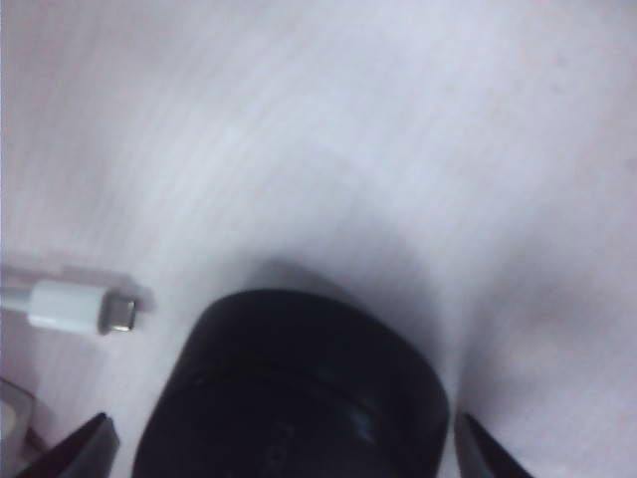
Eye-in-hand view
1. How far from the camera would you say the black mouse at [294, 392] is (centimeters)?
7.9
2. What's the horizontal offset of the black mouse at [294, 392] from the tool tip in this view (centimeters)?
right by 0.4
